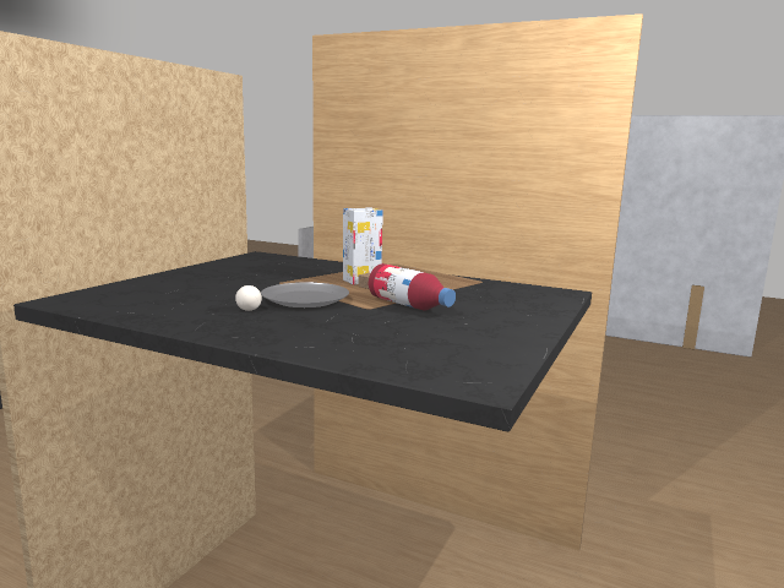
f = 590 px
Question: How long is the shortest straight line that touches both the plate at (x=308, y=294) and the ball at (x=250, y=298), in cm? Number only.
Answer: 1.4

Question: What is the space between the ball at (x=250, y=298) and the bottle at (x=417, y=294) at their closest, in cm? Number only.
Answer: 19.7

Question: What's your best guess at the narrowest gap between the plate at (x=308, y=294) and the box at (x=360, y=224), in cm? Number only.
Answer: 7.6

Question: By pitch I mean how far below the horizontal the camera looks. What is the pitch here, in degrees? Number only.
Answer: 14

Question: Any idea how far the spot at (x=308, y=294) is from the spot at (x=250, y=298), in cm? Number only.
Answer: 14.8

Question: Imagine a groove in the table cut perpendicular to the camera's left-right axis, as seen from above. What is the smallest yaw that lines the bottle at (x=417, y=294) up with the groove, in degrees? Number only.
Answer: 45

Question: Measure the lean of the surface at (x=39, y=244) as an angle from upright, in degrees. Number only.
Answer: 0

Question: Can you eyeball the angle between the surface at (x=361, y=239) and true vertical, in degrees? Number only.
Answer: 0

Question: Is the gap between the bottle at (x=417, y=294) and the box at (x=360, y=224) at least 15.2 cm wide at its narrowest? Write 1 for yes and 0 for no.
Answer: 0

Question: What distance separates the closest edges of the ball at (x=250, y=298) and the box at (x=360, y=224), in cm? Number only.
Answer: 24.5

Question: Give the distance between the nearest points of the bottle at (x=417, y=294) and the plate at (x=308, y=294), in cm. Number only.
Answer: 3.7

